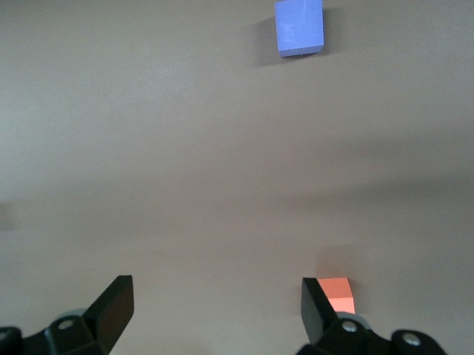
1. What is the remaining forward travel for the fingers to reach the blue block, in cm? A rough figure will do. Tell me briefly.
About 24 cm.
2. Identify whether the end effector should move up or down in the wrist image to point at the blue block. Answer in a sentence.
Nudge it up.
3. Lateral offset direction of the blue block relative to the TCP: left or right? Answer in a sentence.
It's right for the blue block.
